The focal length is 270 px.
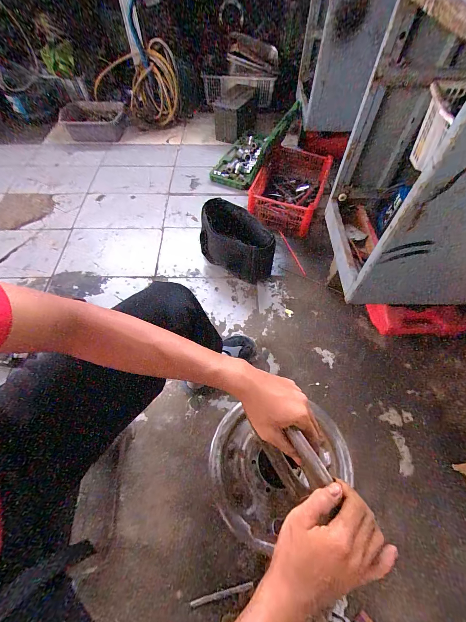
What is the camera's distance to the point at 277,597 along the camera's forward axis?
9.83 inches

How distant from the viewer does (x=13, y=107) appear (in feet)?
4.500

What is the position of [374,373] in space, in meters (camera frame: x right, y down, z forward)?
(0.455, 0.201, 0.856)

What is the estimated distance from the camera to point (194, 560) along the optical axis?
2.035 feet

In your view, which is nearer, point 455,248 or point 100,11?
point 455,248

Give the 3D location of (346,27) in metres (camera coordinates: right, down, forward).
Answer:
(0.367, -0.919, 0.864)

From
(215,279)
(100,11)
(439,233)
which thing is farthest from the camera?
(100,11)

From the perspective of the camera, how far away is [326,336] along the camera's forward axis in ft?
3.007

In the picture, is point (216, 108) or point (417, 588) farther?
point (216, 108)

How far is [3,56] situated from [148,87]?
67.9cm

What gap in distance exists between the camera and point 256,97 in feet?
5.159

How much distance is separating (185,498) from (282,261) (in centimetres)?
87.4

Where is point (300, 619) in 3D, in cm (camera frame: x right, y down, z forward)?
(6.3, 28.7, 24.8)

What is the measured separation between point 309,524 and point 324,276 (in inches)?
35.06

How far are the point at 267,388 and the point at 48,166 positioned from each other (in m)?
1.519

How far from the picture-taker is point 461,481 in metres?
0.700

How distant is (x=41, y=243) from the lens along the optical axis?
1.089 m

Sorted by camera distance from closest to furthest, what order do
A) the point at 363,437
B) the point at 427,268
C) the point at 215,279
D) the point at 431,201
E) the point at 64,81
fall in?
the point at 431,201 → the point at 427,268 → the point at 363,437 → the point at 215,279 → the point at 64,81

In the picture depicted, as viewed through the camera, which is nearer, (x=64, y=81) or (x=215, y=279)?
(x=215, y=279)

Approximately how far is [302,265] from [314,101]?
0.855m

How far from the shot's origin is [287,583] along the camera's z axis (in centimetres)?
25.6

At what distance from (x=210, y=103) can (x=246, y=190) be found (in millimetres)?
744

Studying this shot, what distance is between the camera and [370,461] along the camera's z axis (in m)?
0.725
